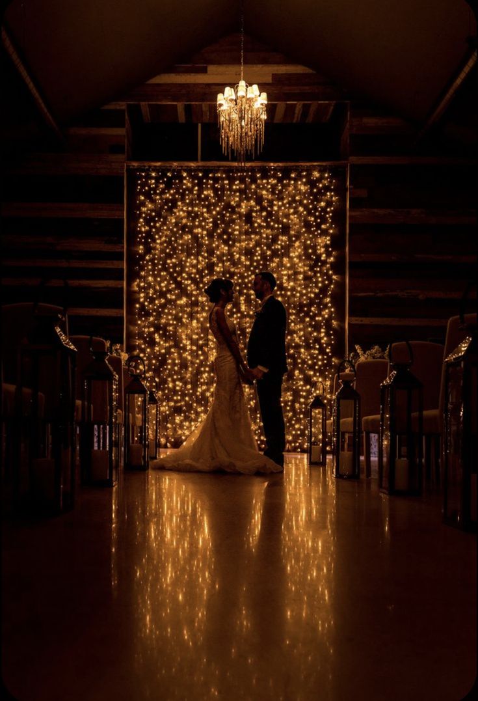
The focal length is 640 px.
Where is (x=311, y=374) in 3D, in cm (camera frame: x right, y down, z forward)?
(92, 31, 808)

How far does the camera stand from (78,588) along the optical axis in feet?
4.31

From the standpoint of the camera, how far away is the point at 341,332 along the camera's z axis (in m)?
8.18

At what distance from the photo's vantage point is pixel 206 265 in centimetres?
824

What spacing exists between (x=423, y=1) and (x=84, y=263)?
4.75 m

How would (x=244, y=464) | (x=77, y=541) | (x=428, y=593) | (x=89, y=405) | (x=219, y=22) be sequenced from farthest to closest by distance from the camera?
(x=219, y=22) > (x=244, y=464) > (x=89, y=405) > (x=77, y=541) > (x=428, y=593)

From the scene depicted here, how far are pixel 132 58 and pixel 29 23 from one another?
1.83 meters

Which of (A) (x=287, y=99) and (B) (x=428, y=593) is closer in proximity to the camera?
(B) (x=428, y=593)

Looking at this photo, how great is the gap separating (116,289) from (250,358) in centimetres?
350

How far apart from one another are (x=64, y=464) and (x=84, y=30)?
18.1 feet

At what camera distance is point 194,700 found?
0.91 m

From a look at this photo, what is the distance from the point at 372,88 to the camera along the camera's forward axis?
773 centimetres

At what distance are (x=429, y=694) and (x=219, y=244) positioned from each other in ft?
24.9

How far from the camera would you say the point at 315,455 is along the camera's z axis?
5.71m

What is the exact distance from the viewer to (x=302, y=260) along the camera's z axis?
26.9 ft

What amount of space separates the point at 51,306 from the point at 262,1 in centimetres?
546

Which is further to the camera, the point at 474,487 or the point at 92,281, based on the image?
the point at 92,281

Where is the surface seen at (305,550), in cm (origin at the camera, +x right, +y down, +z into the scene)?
(19, 55, 177)

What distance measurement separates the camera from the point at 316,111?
8.40 metres

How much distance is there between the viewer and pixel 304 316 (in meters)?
8.15

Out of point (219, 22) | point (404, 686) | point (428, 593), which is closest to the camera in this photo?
point (404, 686)

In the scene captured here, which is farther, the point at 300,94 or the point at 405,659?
the point at 300,94

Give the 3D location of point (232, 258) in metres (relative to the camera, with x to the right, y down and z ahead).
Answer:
(-0.08, -1.19, 8.23)
